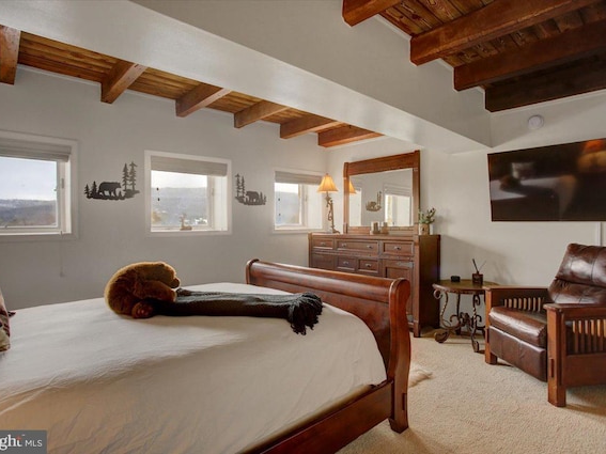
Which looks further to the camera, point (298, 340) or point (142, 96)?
point (142, 96)

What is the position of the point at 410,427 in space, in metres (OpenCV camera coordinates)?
(0.63, 1.16, 1.98)

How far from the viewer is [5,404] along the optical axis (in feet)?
3.31

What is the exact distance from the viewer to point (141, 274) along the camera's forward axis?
6.35 ft

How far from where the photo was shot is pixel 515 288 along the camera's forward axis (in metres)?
2.89

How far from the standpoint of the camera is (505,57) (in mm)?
2672

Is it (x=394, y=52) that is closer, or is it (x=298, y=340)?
(x=298, y=340)

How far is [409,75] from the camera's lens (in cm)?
256

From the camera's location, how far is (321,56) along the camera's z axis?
6.41ft

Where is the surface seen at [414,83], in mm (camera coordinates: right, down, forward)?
(846, -1088, 2604)

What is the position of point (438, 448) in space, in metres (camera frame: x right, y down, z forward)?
(0.71, 1.16, 1.80)

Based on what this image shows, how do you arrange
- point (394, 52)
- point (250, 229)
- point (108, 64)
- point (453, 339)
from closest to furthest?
point (394, 52) → point (108, 64) → point (453, 339) → point (250, 229)

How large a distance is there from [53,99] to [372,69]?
2743 mm

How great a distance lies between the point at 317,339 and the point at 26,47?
2957 millimetres

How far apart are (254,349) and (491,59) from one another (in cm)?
285

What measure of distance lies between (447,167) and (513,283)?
1457 mm

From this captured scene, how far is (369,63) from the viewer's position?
2.24 meters

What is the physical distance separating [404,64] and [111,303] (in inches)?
96.2

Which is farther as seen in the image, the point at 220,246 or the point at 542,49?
the point at 220,246

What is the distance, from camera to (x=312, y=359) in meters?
1.54

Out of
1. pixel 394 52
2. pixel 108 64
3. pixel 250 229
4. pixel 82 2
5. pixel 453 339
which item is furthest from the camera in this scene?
pixel 250 229

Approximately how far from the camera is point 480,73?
2823 mm

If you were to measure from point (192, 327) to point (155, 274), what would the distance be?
22.0 inches
